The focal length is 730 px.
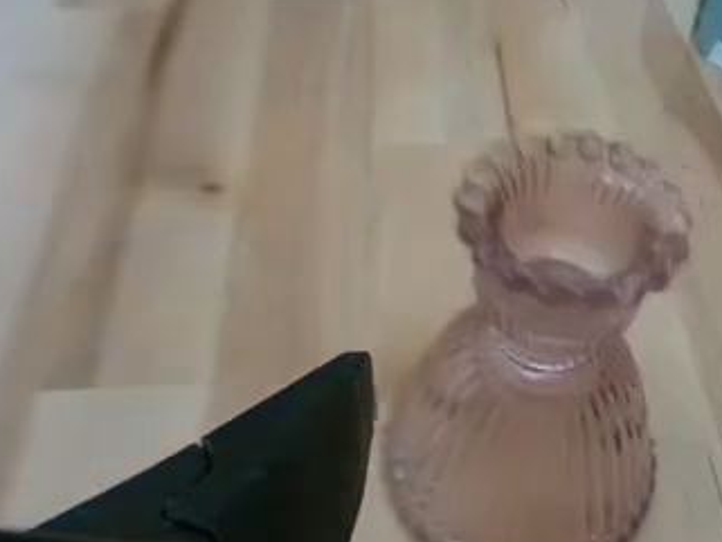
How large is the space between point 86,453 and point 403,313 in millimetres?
86

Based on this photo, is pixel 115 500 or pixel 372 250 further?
pixel 372 250

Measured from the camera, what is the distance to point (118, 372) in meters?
0.20

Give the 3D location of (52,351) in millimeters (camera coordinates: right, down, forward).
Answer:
(-80, 21, 210)

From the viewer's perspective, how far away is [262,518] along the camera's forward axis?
0.231 ft

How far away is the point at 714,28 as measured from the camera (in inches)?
10.87

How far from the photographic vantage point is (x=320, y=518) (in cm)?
8.5

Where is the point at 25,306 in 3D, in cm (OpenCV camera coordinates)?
(-9.1, 1.0, 22.1)

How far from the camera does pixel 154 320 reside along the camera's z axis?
0.705ft

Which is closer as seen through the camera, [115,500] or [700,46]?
[115,500]

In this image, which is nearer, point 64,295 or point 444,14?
point 64,295

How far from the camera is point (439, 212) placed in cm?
23.5

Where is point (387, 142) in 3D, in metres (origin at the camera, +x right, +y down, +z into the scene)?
(0.010, -0.045, 0.259)

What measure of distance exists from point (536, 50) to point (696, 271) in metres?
0.13

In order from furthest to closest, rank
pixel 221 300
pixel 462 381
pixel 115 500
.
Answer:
pixel 221 300, pixel 462 381, pixel 115 500

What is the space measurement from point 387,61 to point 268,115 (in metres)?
0.06

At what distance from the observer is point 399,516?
0.17 m

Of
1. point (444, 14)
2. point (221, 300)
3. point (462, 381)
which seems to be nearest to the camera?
point (462, 381)

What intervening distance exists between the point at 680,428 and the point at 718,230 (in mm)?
77

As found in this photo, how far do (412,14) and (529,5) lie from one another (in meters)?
0.05

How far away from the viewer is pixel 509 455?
151mm

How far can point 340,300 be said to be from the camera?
214 mm

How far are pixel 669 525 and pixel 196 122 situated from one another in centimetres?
20.2
